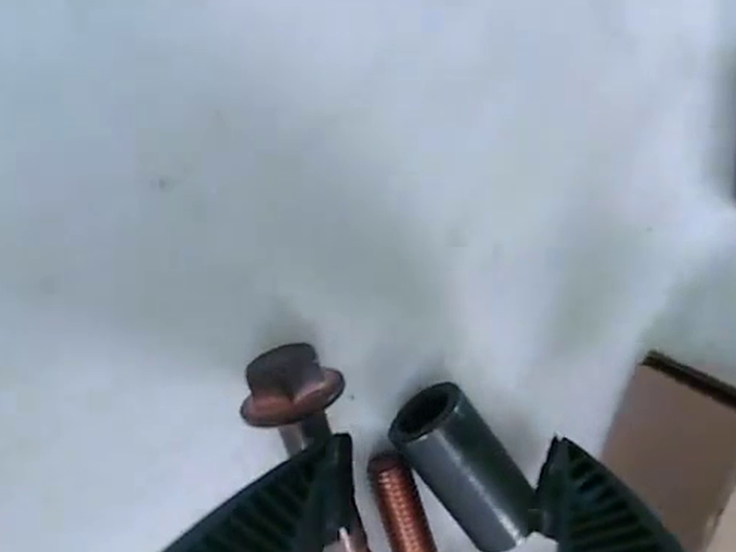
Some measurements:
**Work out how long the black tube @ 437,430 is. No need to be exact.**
Approximately 0.04 m

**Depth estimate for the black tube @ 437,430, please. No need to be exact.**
Approximately 0.14 m

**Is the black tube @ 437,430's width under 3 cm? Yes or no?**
Yes

